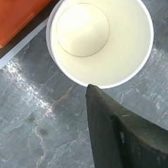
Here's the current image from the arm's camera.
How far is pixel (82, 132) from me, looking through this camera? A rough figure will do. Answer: 38 centimetres
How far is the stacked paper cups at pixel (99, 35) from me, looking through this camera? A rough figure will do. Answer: 32 centimetres
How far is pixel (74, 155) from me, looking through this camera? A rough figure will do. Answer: 38 centimetres
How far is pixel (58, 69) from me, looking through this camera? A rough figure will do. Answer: 35 centimetres
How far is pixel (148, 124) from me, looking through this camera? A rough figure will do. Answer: 10 centimetres
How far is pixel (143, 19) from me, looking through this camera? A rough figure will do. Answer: 24 centimetres
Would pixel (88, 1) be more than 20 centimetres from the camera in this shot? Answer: yes
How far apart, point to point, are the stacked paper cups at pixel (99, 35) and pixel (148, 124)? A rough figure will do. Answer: 23 centimetres
